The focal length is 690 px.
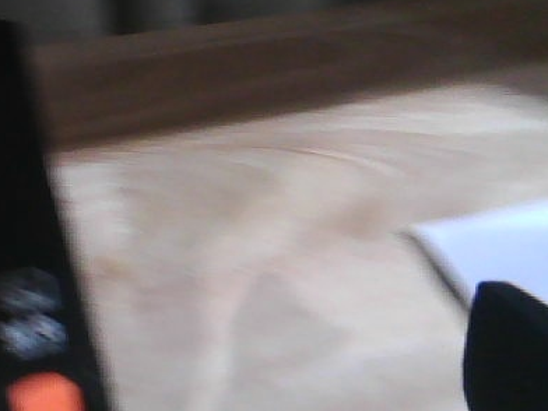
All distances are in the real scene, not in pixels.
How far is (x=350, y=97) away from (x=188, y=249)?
0.437ft

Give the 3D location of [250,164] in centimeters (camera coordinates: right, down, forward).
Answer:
(-1.1, -1.9, 31.9)

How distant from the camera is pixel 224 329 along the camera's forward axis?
0.256 meters

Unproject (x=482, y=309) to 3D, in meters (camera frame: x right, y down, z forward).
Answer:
(0.034, 0.017, 0.120)

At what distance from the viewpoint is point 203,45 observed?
1.259 feet

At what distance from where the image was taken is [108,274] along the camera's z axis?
26.7 cm

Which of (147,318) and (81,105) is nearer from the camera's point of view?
(147,318)

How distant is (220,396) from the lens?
239 millimetres

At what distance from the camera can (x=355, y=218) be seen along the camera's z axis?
0.302 meters

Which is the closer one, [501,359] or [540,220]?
[501,359]

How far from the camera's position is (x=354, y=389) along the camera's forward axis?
0.809 feet

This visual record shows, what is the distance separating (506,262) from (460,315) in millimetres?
36

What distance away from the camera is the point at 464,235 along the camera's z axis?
30.1 cm

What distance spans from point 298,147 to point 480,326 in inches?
8.47

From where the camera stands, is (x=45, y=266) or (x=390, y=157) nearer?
(x=45, y=266)

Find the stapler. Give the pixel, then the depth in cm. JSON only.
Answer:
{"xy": [21, 273], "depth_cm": 19.5}

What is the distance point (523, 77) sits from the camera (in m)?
0.389

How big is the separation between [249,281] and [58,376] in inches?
3.89
